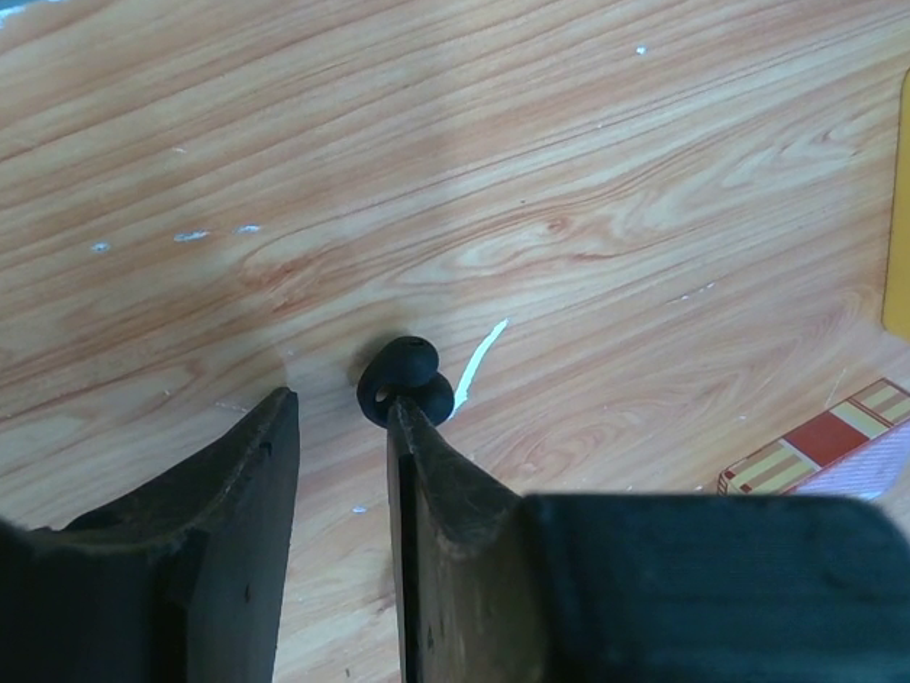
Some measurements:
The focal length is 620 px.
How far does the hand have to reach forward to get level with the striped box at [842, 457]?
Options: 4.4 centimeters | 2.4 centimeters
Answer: 4.4 centimeters
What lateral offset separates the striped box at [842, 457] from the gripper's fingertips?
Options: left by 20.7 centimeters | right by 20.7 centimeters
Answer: right by 20.7 centimeters
